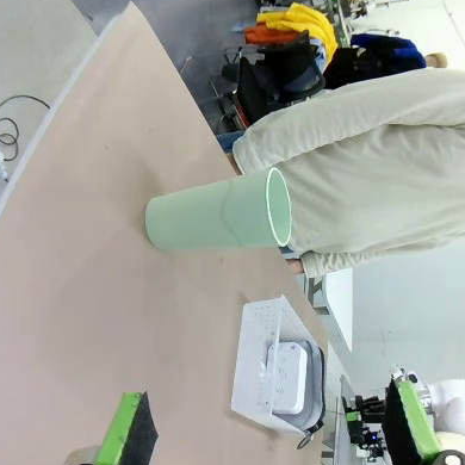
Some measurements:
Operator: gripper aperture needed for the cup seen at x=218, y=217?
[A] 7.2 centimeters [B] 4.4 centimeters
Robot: [A]
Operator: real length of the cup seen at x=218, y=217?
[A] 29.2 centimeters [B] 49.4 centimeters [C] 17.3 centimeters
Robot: [C]
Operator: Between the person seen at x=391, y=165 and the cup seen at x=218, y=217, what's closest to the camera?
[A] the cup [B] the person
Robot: [A]
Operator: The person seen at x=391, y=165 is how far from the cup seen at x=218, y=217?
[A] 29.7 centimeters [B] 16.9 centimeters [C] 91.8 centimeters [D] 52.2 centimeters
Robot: [D]
